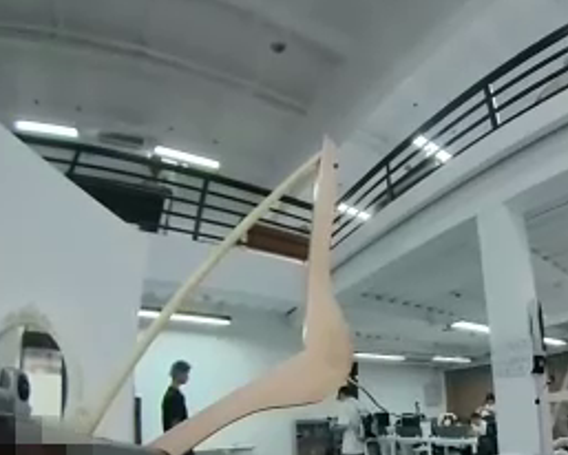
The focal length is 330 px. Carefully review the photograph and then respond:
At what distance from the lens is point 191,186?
4174 mm

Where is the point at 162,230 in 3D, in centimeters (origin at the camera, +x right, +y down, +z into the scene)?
(-134.9, -0.4, 405.9)

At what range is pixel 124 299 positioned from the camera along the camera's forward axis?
5.943 ft

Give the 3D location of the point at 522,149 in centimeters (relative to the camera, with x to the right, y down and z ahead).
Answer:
(137.4, -59.2, 177.6)

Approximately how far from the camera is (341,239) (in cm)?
417.2

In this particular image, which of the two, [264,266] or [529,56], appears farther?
[264,266]

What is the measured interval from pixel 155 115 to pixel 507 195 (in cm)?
602.8

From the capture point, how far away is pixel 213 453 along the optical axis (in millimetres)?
3669

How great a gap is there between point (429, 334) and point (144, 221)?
4.199 m

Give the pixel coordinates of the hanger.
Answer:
[321,363]

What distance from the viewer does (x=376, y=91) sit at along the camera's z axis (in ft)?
13.290

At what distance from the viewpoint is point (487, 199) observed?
1.935m

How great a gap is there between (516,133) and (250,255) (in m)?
2.840

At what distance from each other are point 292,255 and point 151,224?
1.569 meters

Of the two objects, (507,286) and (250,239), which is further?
(250,239)

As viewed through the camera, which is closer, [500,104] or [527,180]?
[527,180]

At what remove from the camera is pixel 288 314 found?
5.049 m

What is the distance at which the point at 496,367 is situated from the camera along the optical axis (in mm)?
1466
